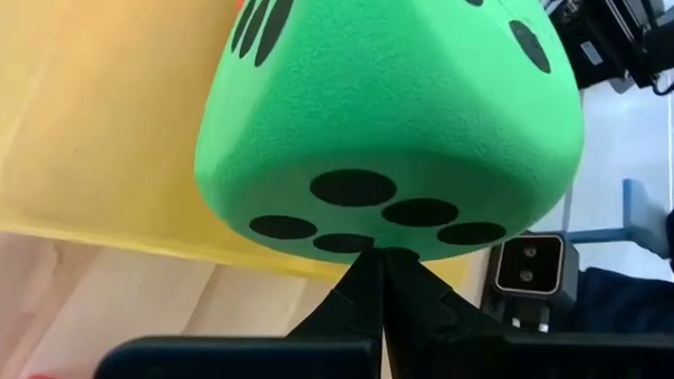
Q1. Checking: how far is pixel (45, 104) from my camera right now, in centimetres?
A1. Depth: 14.4cm.

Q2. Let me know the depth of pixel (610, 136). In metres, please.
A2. Roughly 2.669m from the viewpoint.

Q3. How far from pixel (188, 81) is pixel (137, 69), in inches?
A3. ~0.8in

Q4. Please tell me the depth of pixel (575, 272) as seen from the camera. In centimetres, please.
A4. About 24.7cm.

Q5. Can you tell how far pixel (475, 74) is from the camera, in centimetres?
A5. Somewhere near 6.8cm.

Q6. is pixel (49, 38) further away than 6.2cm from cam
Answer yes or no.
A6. Yes.

